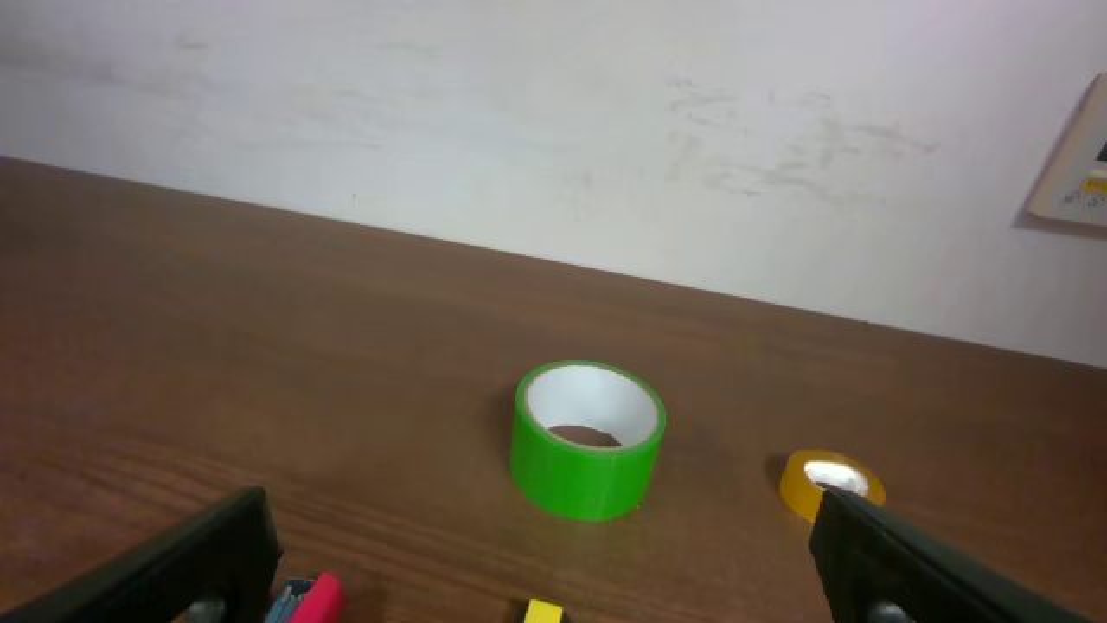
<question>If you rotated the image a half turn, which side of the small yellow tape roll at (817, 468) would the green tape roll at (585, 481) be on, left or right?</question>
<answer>right</answer>
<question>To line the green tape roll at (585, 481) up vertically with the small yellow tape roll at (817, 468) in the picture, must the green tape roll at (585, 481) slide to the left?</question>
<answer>no</answer>
